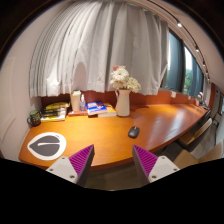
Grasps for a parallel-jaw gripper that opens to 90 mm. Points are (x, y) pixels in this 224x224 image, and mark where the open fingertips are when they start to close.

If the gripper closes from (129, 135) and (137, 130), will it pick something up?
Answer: No

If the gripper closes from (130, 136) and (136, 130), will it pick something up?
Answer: No

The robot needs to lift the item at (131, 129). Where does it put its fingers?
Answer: [[127, 131], [139, 135]]

